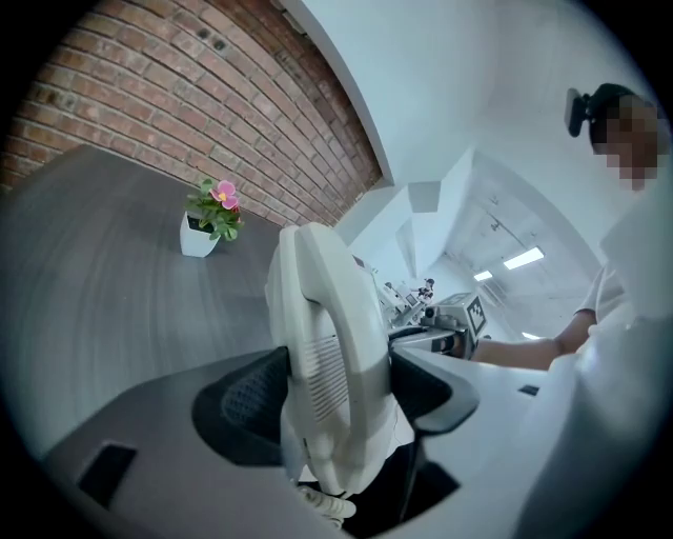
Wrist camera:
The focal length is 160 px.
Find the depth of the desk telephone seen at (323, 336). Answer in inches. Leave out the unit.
4.3
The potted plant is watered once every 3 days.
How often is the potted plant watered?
Once every 3 days
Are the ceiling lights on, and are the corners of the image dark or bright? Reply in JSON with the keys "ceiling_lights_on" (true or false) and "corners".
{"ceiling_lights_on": true, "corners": "dark"}
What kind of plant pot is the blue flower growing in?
A white pot, but the flower is pink, not blue.
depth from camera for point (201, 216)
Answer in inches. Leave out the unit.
9.4
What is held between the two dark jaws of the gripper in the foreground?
A white corded telephone
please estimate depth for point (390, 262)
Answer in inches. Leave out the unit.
99.8
